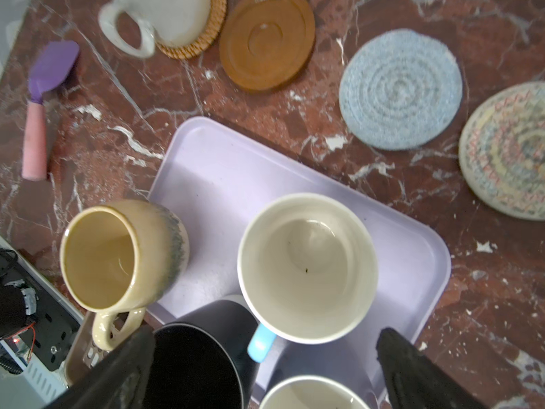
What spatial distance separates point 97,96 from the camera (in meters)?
0.320

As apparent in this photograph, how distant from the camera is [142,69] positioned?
30.5cm

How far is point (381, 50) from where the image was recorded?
0.233 metres

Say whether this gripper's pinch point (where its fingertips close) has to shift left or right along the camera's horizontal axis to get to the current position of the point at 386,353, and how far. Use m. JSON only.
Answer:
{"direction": "right", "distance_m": 0.049}

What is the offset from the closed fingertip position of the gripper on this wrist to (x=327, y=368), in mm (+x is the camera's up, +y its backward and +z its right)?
(-55, -66, 43)

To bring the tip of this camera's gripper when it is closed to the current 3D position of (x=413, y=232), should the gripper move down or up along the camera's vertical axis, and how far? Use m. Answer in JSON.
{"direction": "up", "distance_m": 0.027}

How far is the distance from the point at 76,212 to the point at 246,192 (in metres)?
0.258

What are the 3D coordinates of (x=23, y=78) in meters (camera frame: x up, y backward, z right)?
(0.193, -0.359, -0.408)

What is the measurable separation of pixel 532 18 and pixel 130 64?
433 mm

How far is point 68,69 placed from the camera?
0.323 metres

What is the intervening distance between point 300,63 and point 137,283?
25.2 cm

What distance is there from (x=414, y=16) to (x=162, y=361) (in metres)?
0.375

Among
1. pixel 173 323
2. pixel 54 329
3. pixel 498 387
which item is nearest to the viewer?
pixel 173 323

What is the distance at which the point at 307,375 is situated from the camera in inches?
5.97

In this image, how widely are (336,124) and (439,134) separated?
9.3 centimetres

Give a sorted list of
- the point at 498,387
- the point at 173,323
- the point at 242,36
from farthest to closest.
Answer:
the point at 242,36
the point at 498,387
the point at 173,323

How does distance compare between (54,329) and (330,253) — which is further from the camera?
(54,329)

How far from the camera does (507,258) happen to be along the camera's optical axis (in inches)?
8.18

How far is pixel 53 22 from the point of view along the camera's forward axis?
349mm

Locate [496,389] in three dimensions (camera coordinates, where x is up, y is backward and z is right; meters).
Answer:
(-0.146, -0.204, 0.189)

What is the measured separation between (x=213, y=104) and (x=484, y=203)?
29.1cm

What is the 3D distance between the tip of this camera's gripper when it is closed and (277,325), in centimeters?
5.3

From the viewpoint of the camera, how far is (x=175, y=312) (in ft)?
0.889

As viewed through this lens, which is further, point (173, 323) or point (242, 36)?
point (242, 36)

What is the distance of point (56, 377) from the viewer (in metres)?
0.305

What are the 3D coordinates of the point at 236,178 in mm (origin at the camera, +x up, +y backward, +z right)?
(28, -263, -42)

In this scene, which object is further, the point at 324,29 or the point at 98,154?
the point at 98,154
